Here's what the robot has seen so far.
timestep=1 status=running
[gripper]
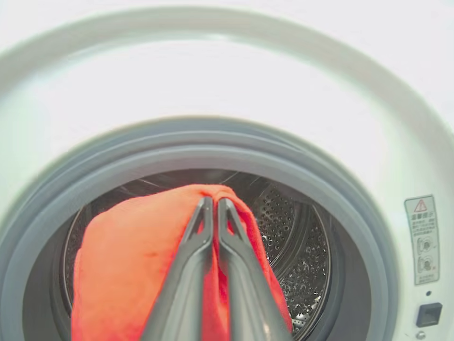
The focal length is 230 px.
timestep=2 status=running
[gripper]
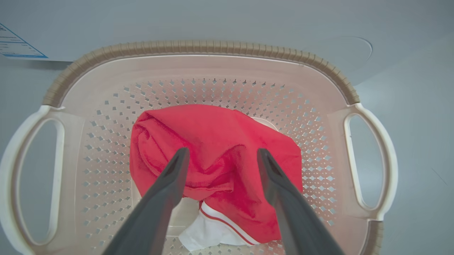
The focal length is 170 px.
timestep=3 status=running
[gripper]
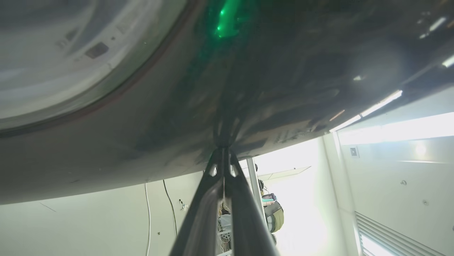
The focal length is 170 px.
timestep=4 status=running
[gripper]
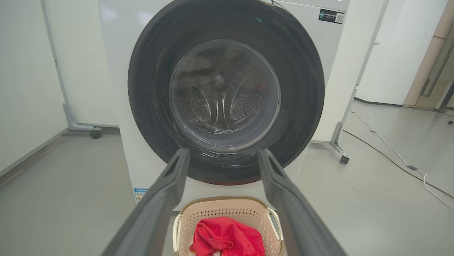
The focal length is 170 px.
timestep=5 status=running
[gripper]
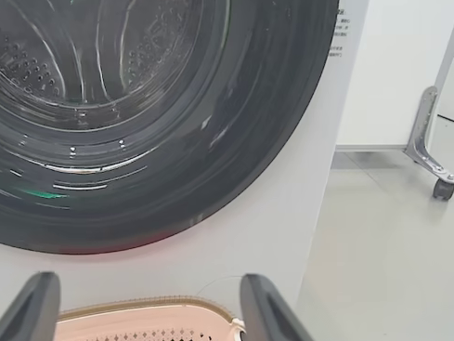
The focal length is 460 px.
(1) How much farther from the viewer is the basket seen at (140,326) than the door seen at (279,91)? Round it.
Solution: 7 cm
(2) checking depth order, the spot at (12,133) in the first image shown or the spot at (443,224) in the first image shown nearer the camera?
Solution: The spot at (12,133) in the first image shown
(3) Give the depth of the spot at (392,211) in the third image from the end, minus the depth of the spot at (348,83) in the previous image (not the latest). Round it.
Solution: 145 cm
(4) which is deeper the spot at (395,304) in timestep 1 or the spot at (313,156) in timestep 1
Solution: The spot at (395,304) in timestep 1
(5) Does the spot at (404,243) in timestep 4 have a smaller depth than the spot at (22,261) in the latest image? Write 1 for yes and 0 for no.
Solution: 0
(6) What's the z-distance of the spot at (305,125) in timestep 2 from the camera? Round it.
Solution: 19 cm
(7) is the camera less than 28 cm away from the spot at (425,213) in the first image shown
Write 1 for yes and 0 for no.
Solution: 1
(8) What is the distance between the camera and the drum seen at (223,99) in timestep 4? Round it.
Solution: 51 cm
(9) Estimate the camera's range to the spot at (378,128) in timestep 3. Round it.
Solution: 258 cm
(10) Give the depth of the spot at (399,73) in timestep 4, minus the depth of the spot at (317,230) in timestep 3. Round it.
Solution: -54 cm
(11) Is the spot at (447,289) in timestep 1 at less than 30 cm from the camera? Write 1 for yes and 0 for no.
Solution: 1
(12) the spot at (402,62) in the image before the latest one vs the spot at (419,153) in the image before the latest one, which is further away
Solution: The spot at (402,62) in the image before the latest one
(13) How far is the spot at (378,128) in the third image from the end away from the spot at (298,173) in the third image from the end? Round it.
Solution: 151 cm
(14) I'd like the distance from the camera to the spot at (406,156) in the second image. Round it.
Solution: 33 cm
